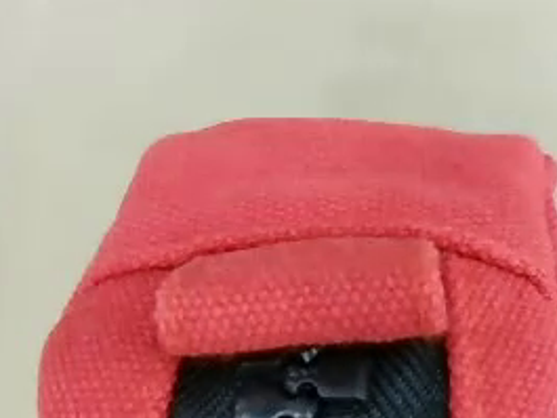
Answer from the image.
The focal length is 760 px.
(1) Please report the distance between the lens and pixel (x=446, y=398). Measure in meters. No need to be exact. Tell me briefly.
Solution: Roughly 0.07 m from the viewpoint.
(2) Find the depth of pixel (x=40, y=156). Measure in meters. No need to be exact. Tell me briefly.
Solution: Close to 0.39 m.
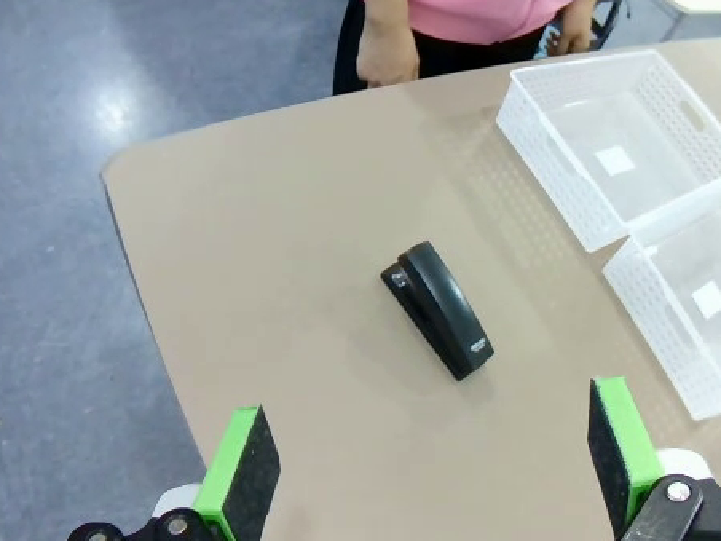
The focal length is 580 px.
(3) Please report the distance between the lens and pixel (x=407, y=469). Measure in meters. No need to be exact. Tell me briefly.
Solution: Roughly 0.44 m from the viewpoint.
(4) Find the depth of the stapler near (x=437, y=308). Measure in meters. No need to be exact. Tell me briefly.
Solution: Close to 0.47 m.
